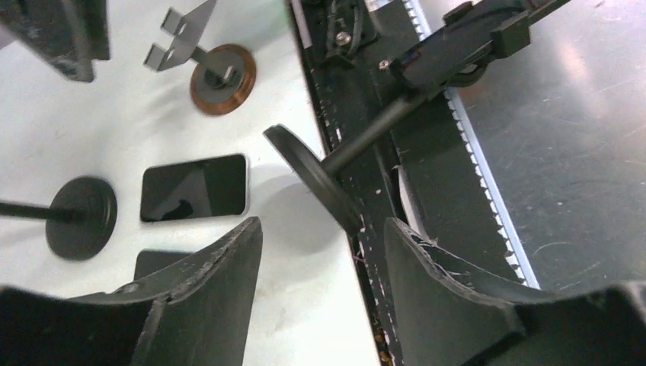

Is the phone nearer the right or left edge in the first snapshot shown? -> left
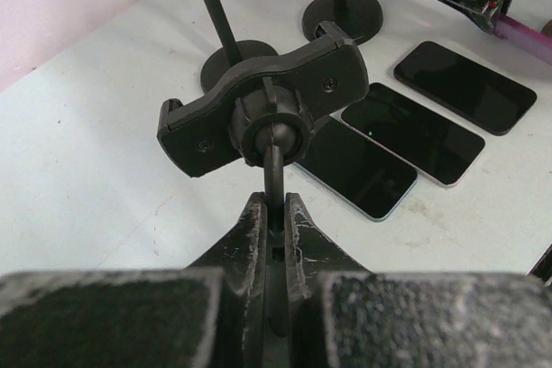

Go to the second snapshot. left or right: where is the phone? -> right
